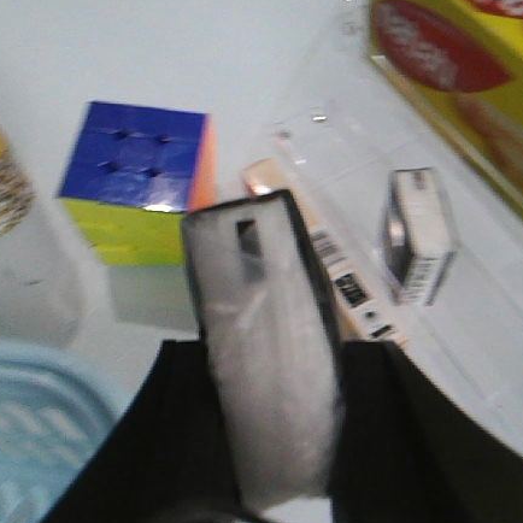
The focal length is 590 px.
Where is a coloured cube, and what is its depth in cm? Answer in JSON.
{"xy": [141, 168], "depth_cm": 40.0}
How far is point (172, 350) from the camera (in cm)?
11.1
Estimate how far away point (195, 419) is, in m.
0.093
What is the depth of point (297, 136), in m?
0.521
